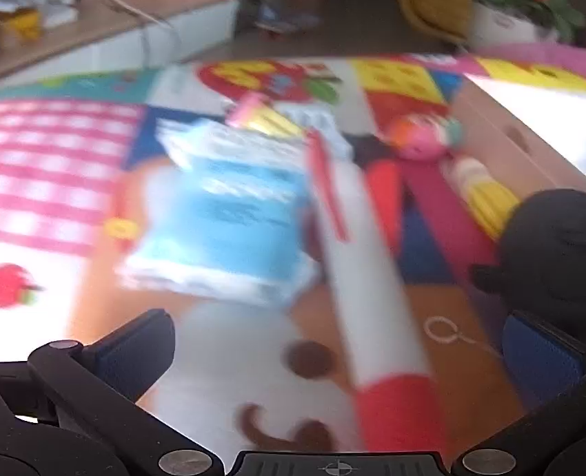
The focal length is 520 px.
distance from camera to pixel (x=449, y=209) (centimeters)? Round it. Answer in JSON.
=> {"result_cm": 34}
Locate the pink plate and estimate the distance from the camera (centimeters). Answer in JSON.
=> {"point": null, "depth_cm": null}
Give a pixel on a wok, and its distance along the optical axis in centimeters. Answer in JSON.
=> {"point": null, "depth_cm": null}
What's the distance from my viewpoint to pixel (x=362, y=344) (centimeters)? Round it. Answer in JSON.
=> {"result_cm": 23}
